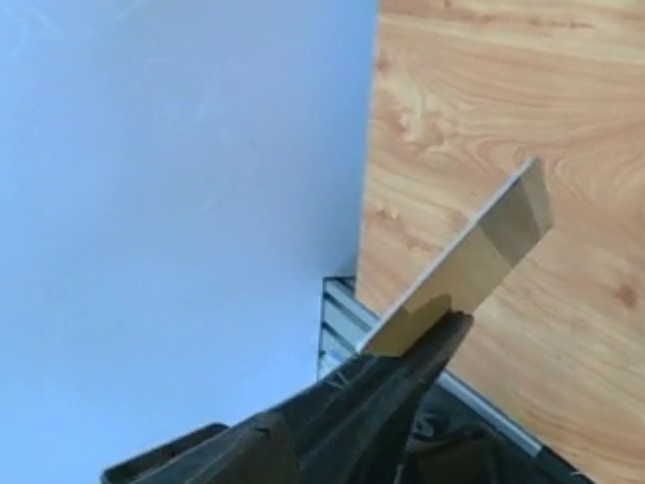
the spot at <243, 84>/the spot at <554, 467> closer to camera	the spot at <554, 467>
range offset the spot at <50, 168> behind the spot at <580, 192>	24 cm
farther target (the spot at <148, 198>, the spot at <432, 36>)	the spot at <148, 198>
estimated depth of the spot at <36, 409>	76 cm
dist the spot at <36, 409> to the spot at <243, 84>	32 cm
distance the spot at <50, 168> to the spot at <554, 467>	45 cm
